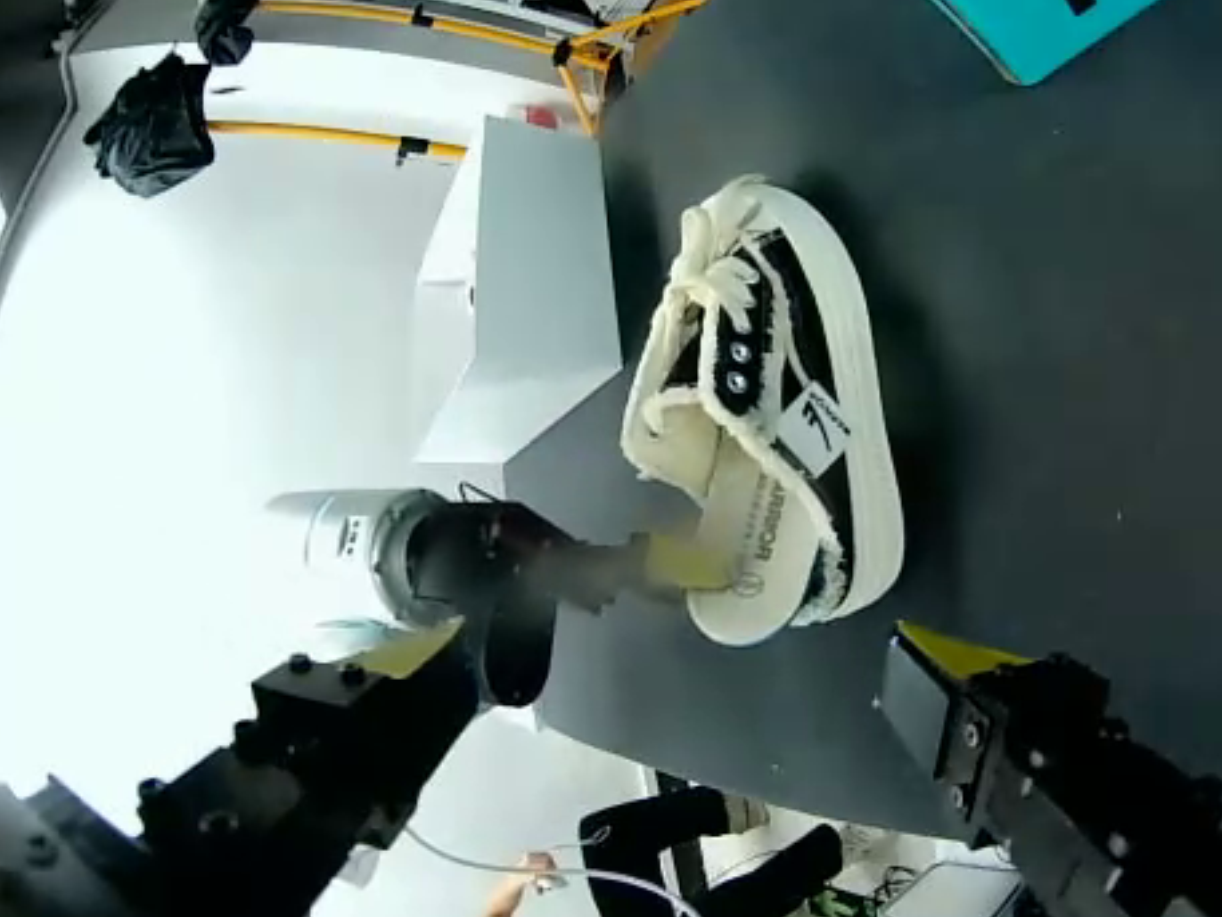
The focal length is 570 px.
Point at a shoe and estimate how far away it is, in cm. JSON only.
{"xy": [766, 431], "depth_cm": 24.2}
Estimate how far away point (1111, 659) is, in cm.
17.5
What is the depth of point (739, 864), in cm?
142.3
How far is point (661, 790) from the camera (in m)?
1.651
